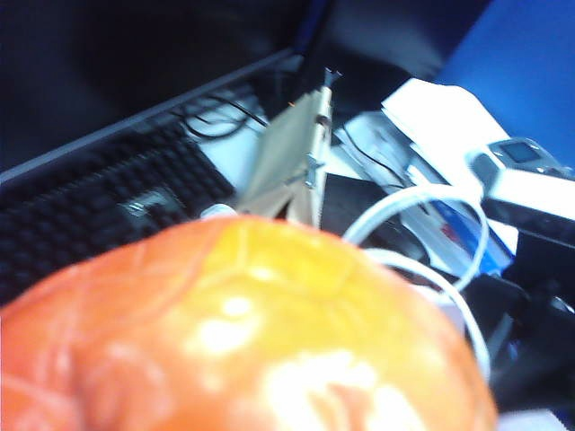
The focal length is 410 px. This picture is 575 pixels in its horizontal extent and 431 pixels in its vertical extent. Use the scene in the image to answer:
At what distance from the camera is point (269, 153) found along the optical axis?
621mm

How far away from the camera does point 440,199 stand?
27.47 inches

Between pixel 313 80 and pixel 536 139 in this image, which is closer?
pixel 313 80

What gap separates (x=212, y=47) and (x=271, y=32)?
0.120 meters

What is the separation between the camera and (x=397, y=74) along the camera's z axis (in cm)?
77.3

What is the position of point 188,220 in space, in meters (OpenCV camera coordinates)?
(-0.136, 0.005, 0.518)

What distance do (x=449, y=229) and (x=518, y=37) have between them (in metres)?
0.374

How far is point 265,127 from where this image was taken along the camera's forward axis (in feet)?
2.312

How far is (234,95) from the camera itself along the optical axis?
73.1cm

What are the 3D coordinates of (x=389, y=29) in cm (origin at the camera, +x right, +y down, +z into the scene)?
(14.9, -29.7, 65.0)

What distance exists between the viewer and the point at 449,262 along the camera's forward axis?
72.7cm

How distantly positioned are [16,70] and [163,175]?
25.2 centimetres

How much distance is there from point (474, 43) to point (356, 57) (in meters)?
0.291

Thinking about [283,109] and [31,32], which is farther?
[283,109]

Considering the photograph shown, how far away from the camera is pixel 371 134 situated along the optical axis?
2.667 ft

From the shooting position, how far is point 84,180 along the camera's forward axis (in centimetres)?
48.0

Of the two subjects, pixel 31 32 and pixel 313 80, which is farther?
pixel 313 80
